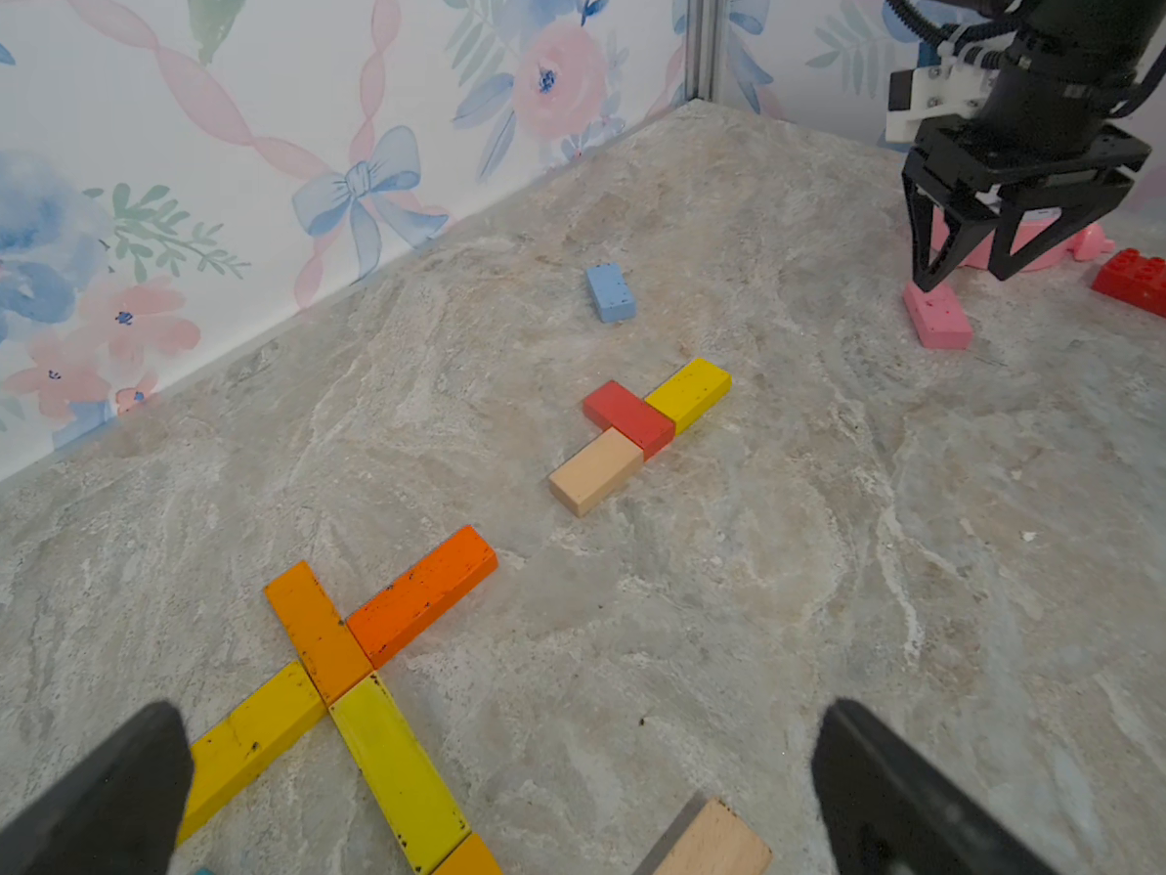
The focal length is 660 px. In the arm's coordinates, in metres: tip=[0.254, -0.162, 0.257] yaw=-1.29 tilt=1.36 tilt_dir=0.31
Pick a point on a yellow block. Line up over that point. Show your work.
Yellow block: pixel (424, 817)
Going straight down, the gripper lands: below the image
Gap right in the image ≈ -0.071 m
Gap up in the image ≈ 0.063 m
Image right, in the arm's axes = (cos(yaw), sin(yaw)) = (cos(-1.29), sin(-1.29)) = (0.277, -0.961)
Image up, in the arm's axes = (-sin(yaw), cos(yaw)) = (0.961, 0.277)
Move = gap right * image right + gap up * image up = -0.071 * (0.277, -0.961) + 0.063 * (0.961, 0.277) = (0.041, 0.086) m
Goal = tip + move = (0.254, -0.162) + (0.041, 0.086) = (0.295, -0.076) m
Length of the move = sqrt(0.041^2 + 0.086^2) = 0.095 m
Already lined up (within 0.02 m)? 0.095 >= 0.02, so no
